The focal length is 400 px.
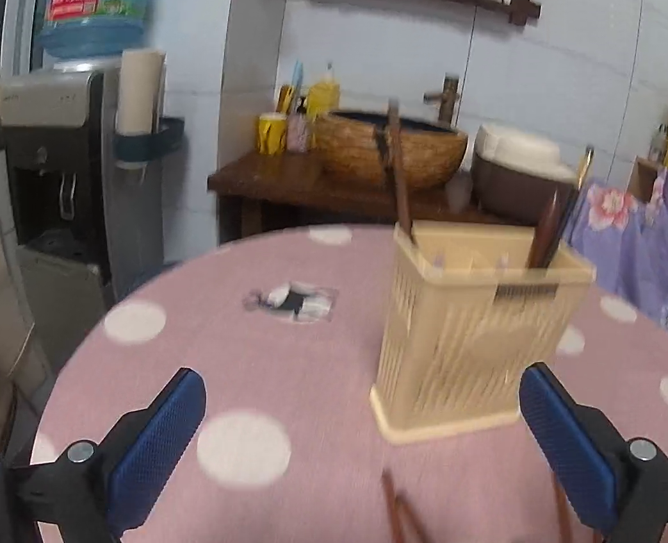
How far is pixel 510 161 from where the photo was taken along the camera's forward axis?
27.95 inches

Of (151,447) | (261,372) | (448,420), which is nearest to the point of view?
(151,447)

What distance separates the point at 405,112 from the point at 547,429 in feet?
3.908

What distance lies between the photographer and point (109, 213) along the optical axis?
736mm

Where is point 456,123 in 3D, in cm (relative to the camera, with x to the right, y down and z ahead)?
(37.9, -46.3, 112.8)

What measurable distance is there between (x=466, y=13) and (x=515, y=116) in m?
0.366

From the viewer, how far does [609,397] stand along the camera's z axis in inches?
13.08

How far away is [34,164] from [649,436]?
1.115 m

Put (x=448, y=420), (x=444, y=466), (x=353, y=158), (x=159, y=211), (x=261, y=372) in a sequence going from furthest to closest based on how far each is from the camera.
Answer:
(x=159, y=211)
(x=353, y=158)
(x=261, y=372)
(x=448, y=420)
(x=444, y=466)

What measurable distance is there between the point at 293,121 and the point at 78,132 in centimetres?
62.0

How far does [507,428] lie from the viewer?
0.303 metres

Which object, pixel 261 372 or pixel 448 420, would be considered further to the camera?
pixel 261 372

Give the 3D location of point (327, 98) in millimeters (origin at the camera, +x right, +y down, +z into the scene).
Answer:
(-25, -511, 1087)

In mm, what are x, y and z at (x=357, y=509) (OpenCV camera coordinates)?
(13, 163, 233)

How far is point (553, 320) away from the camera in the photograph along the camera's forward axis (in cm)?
25.1

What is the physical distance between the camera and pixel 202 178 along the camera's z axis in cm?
91.4

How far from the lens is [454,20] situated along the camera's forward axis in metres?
0.975

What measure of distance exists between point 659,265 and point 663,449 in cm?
71.2

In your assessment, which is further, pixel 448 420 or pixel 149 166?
pixel 149 166

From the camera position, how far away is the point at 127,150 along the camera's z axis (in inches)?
26.49

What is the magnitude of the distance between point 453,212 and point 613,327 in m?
0.423

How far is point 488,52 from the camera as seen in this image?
1003 mm

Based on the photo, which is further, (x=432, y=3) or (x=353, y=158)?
(x=432, y=3)
